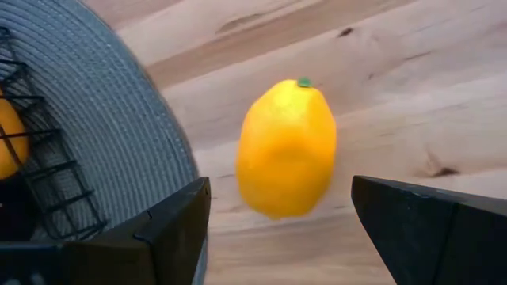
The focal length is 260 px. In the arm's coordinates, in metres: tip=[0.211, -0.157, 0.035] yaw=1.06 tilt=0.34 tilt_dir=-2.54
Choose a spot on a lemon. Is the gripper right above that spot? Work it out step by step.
Lemon: pixel (287, 146)
Where the gripper would land: (284, 185)
Error right in the image ≈ 0.001 m
Error up in the image ≈ 0.018 m
Image right, in the arm's axes = (cos(yaw), sin(yaw)) = (cos(1.06), sin(1.06)) = (0.489, 0.872)
Image up, in the arm's axes = (-sin(yaw), cos(yaw)) = (-0.872, 0.489)
Move = error right × image right + error up × image up = 0.001 × (0.489, 0.872) + 0.018 × (-0.872, 0.489) = (-0.015, 0.010) m
New position = tip + move = (0.211, -0.157) + (-0.015, 0.010) = (0.196, -0.147) m
Length of the move = √((-0.015)² + 0.010²) = 0.018 m
Lined up (within 0.02 m)? 0.018 < 0.02, so yes
